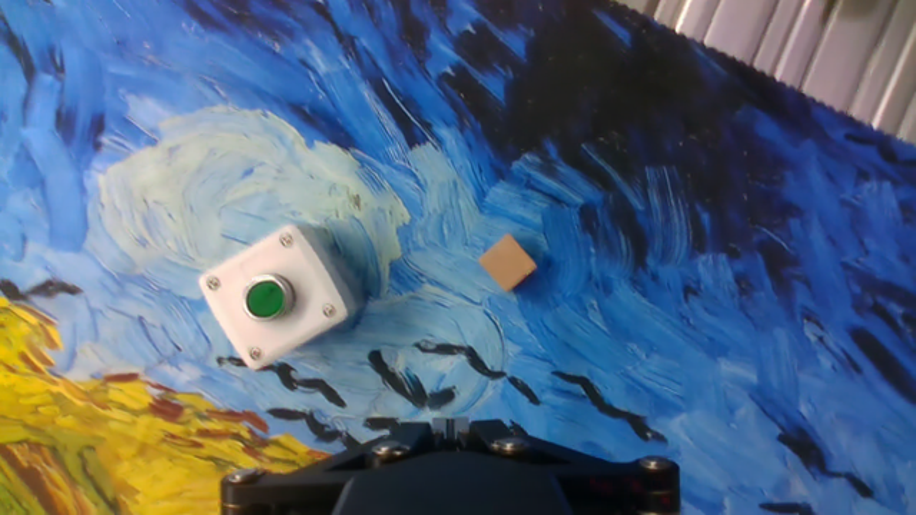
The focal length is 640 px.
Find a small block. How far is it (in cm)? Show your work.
Position in the image: (507, 263)
Opposite edges: (493, 246), (522, 280)
Span in pixels = sqrt((522 - 493)^2 + (280 - 246)^2) = 45 px
Real span: about 3.1 cm
Depth = focal length * real span / span in pixels = 640 * 3.1 / 45 = 44.1 cm
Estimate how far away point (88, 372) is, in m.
0.478
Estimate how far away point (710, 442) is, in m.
0.475
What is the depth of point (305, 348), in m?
0.477
